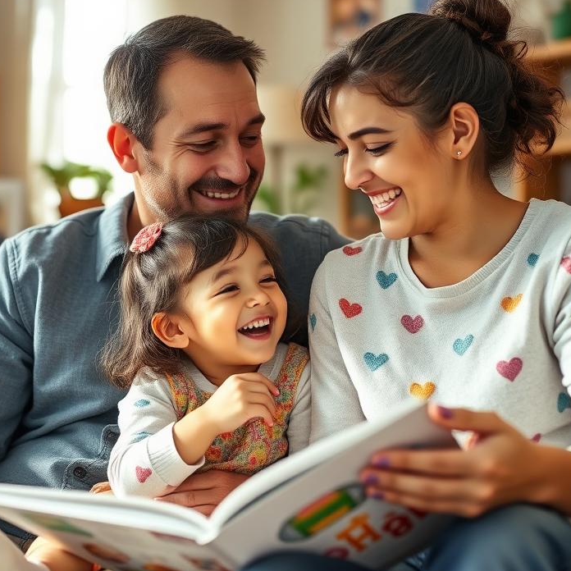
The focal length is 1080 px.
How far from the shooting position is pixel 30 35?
4844mm

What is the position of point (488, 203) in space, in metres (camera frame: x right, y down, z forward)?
(0.28, -0.11, 1.50)

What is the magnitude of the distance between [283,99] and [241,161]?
2.98 meters

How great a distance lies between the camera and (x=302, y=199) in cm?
540

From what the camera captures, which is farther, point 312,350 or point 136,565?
point 312,350

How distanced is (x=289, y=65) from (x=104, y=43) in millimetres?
938

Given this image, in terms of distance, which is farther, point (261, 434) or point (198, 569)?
point (261, 434)

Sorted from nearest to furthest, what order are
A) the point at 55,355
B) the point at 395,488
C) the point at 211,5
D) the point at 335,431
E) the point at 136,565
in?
the point at 395,488 < the point at 136,565 < the point at 335,431 < the point at 55,355 < the point at 211,5

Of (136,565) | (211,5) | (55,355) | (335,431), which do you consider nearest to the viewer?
(136,565)

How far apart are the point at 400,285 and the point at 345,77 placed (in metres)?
0.30

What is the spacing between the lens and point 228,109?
1856 millimetres

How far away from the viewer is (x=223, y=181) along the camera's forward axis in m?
1.84

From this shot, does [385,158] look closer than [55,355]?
Yes

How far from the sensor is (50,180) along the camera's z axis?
15.6ft

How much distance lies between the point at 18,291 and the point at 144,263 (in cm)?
30

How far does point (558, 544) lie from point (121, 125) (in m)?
1.20

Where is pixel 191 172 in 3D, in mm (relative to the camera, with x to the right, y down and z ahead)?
(-160, -193, 1844)

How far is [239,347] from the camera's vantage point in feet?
4.93

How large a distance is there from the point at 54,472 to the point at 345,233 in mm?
3474

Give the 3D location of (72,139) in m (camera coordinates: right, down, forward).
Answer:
(-1.01, -0.69, 5.12)

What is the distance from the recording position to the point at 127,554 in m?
1.20

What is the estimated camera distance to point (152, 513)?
1058mm

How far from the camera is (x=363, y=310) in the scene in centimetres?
154
